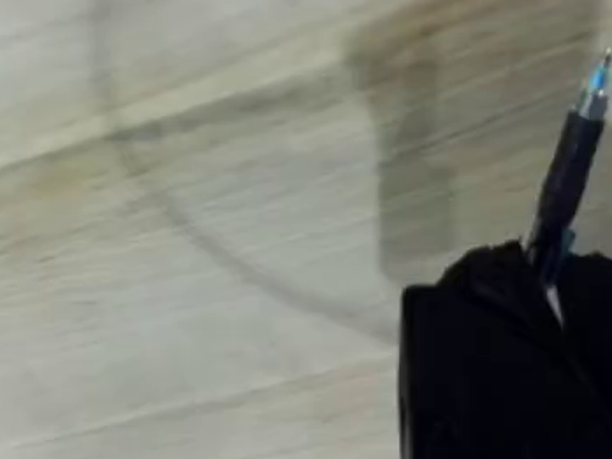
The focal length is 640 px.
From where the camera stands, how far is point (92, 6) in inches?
10.44

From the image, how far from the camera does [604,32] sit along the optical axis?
23.5 cm

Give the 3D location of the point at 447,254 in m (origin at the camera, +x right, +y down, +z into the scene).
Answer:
(0.063, 0.011, 0.281)

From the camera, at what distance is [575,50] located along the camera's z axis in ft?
0.79

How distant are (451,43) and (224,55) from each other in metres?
0.09

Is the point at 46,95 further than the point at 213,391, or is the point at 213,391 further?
the point at 213,391

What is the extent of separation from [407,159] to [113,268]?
0.14 metres

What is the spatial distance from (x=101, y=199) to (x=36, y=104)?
1.85 inches

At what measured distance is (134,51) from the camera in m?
0.27

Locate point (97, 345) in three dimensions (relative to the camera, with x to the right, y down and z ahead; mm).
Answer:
(-99, 56, 327)

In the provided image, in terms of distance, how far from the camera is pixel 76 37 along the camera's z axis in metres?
0.27

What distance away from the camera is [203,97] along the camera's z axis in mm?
272

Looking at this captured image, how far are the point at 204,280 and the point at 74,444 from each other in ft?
0.40

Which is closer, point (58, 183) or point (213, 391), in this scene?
point (58, 183)

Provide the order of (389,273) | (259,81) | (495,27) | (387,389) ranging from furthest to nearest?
(387,389)
(389,273)
(259,81)
(495,27)

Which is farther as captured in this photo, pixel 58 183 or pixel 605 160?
pixel 58 183

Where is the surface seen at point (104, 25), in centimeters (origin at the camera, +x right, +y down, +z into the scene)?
(-8.0, -8.2, 26.7)

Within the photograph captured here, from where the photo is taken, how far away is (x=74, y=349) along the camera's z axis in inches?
12.98

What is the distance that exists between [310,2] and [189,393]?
0.644ft

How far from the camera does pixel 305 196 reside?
0.923 ft

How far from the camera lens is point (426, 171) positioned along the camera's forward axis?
268mm

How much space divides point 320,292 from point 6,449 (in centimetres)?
19.3

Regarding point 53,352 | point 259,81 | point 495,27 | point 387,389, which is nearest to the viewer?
point 495,27
